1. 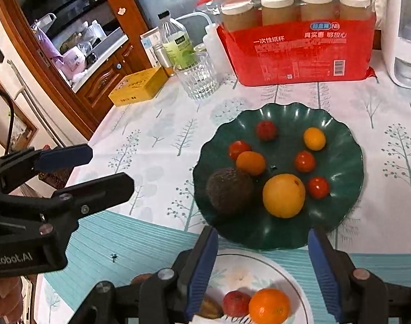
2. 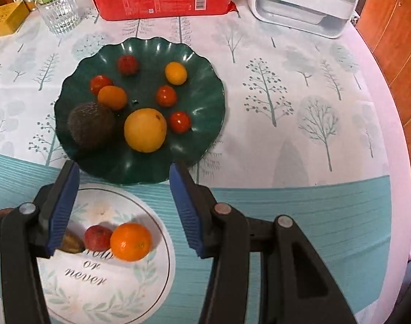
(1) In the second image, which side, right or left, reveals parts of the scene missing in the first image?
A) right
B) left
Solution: A
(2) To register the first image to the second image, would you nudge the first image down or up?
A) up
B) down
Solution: A
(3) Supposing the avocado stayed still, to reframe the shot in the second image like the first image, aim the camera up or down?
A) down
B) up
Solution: B
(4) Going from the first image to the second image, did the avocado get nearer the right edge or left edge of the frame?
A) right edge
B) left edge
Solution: B
